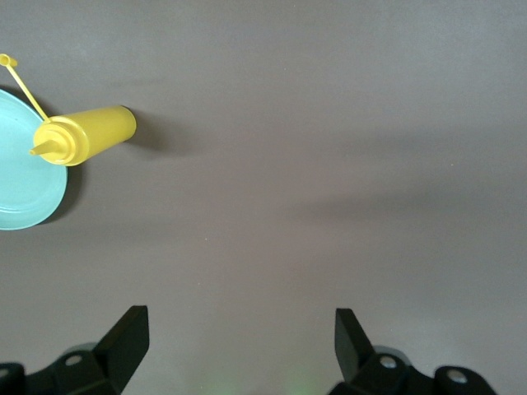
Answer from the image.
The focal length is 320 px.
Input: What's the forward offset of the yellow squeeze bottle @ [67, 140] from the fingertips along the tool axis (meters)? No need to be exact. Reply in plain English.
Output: Depth-wise, along the approach, the yellow squeeze bottle @ [67, 140] lies in front of the fingers by 0.14 m.
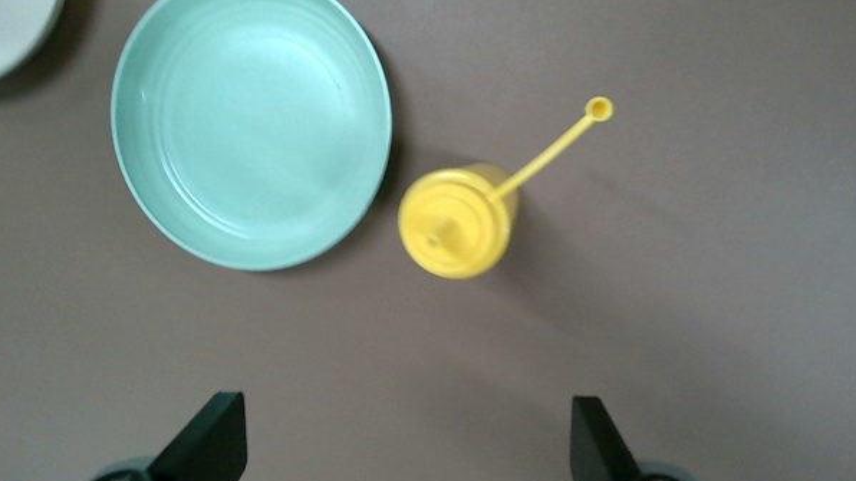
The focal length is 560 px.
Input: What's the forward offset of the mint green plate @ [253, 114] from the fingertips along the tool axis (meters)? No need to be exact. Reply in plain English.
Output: Depth-wise, along the approach, the mint green plate @ [253, 114] lies in front of the fingers by 0.24 m.
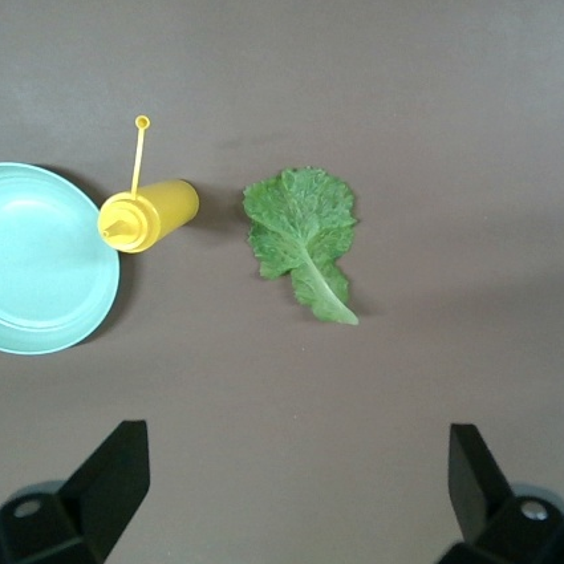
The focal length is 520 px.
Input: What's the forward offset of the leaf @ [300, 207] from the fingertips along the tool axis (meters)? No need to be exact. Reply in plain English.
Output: Depth-wise, along the approach, the leaf @ [300, 207] lies in front of the fingers by 0.37 m.
